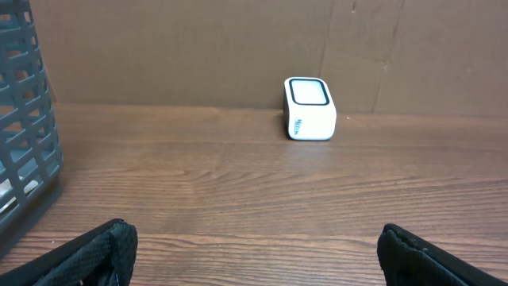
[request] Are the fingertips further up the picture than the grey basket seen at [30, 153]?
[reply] No
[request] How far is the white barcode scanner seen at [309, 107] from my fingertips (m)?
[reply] About 0.40 meters
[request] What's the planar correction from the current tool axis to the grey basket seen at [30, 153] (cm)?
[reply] Left by 23 centimeters; down by 5 centimeters
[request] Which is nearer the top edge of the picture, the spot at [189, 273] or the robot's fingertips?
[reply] The robot's fingertips
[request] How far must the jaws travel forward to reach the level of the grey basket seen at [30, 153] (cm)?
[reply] About 16 centimeters
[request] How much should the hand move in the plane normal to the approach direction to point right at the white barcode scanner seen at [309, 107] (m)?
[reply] Right by 0.10 meters; down by 0.08 meters
